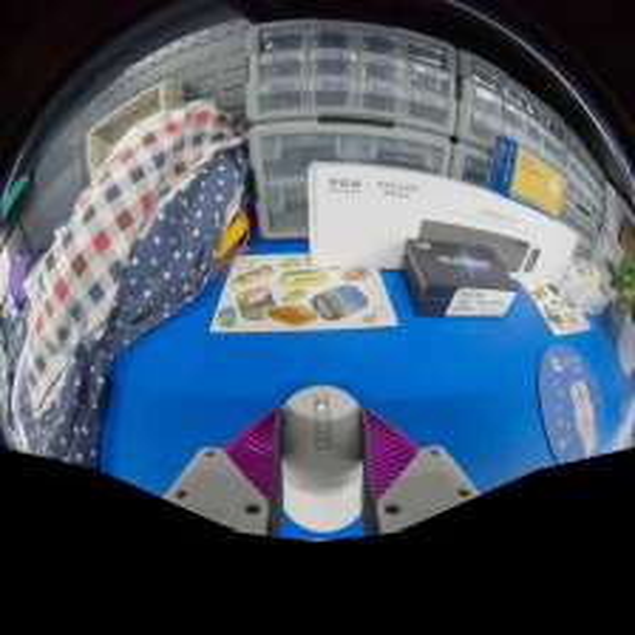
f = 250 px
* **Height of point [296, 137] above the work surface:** 170mm
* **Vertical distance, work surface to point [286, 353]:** 0mm
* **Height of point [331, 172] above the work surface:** 133mm
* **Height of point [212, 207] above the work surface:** 103mm
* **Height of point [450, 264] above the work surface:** 53mm
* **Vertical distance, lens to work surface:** 202mm
